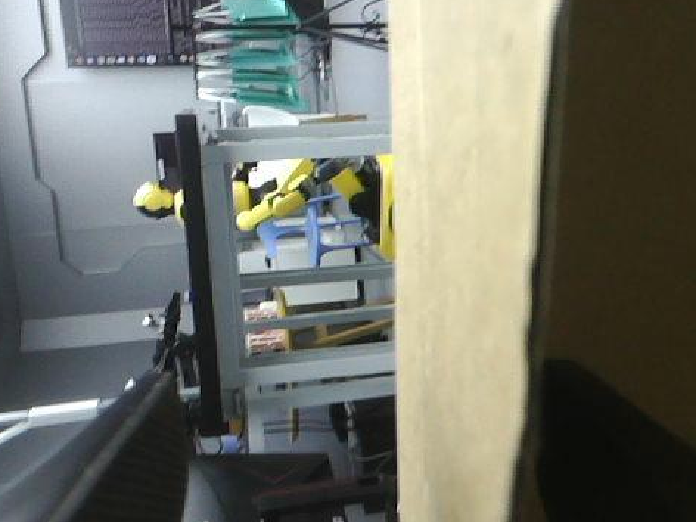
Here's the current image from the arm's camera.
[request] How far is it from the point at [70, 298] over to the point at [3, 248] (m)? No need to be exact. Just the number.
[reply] 0.6
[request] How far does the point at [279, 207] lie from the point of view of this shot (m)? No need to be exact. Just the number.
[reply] 3.6
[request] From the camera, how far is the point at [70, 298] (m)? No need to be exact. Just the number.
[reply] 5.2
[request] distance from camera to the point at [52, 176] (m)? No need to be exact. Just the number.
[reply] 5.0
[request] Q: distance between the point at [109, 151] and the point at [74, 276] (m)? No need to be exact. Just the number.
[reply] 0.9
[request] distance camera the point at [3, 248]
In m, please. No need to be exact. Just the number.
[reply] 5.1
